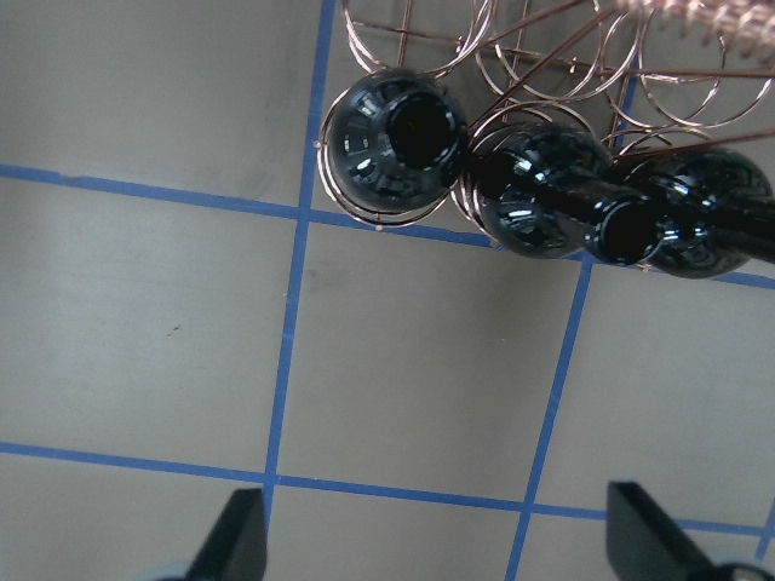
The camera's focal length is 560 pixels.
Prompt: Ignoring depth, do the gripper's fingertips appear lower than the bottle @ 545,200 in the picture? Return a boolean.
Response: true

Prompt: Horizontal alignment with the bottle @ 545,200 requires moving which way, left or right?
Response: right

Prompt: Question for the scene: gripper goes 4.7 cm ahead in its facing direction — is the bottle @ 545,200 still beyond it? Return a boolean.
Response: true

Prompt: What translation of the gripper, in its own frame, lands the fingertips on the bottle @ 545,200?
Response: right 6.0 cm; up 8.8 cm; forward 11.3 cm

